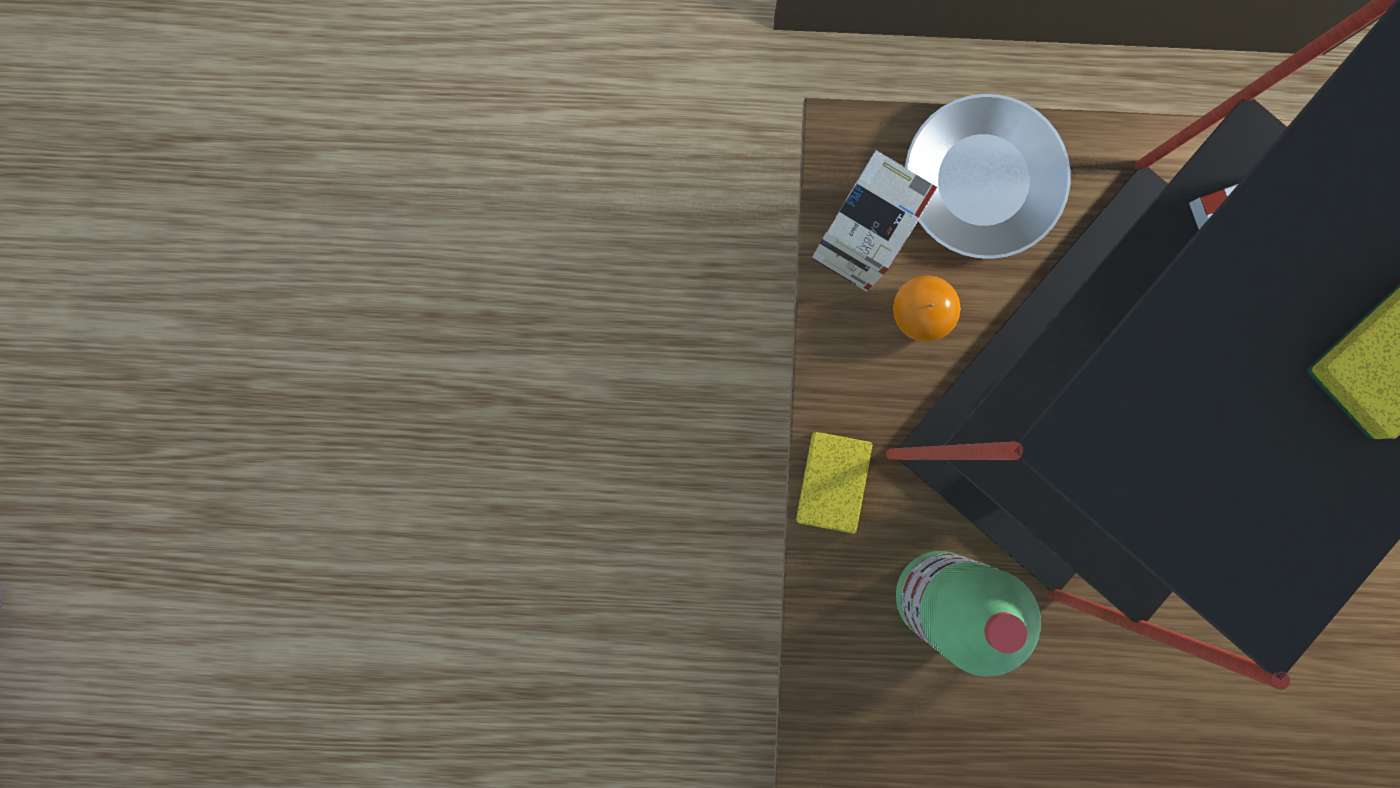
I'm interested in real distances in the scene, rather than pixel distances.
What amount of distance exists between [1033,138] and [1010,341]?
20.2 centimetres

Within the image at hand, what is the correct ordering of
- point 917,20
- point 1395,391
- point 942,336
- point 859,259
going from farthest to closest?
point 917,20
point 942,336
point 859,259
point 1395,391

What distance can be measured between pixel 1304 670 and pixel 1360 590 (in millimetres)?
96

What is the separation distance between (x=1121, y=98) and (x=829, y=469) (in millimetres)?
981

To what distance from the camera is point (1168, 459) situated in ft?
2.864

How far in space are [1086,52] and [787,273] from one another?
0.539m

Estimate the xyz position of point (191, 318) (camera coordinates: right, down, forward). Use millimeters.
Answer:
(-729, -108, 2083)

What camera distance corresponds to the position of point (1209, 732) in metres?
1.418

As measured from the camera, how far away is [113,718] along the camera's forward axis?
2.058 meters

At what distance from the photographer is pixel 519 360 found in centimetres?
208.0

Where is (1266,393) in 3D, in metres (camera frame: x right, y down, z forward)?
(0.341, 0.000, 0.875)

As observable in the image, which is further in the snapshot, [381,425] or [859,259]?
[381,425]

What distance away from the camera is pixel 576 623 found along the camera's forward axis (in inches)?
81.24

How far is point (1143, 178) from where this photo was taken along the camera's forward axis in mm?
1429

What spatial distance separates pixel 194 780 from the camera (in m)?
2.054

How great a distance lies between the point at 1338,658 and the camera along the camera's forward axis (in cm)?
142.1

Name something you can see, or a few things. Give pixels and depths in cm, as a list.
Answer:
- bottle (969, 612): 115.6 cm
- box (874, 221): 127.2 cm

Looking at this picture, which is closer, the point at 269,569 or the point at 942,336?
the point at 942,336
